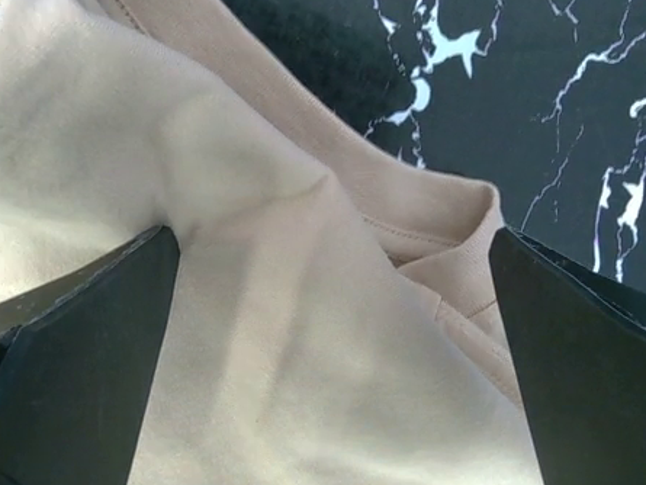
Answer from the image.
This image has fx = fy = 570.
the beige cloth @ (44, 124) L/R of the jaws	left
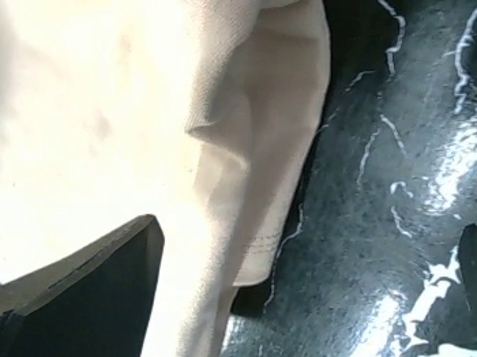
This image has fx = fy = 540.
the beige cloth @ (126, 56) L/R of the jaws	left
